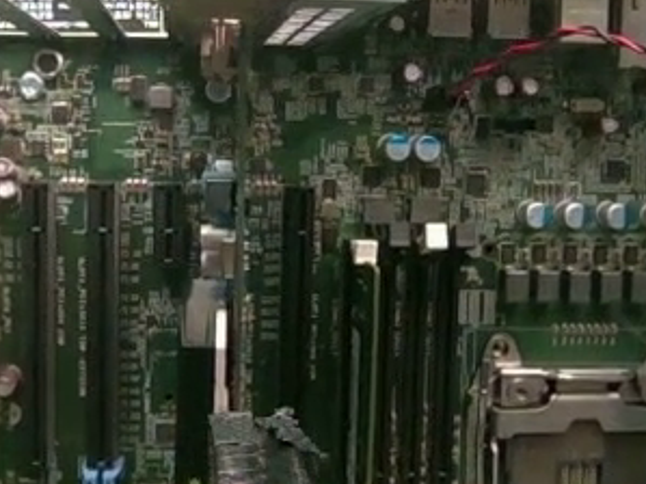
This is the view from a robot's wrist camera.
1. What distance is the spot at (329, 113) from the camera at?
It's about 270 millimeters away.
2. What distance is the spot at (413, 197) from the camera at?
It's about 276 millimeters away.
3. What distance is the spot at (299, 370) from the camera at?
It's about 277 millimeters away.
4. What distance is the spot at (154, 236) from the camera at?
It's about 263 millimeters away.
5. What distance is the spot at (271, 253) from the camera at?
It's about 272 millimeters away.
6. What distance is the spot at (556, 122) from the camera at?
It's about 282 millimeters away.
